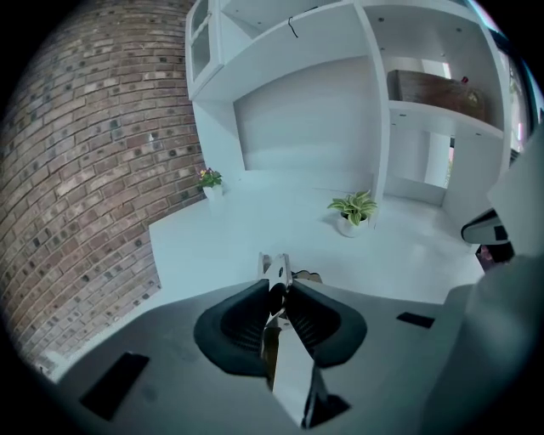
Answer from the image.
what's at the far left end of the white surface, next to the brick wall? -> it's a small potted plant with colorful flowers in a white pot.
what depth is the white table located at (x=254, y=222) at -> 341 millimetres
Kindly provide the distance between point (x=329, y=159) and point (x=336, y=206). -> 404 millimetres
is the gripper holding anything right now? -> it's hard to tell, but there's something pale and metallic-looking right at the dark fingertips.
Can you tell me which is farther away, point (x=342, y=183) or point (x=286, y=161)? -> point (x=286, y=161)
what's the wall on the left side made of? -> reddish-brown bricks
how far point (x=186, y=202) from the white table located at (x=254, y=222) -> 550 millimetres
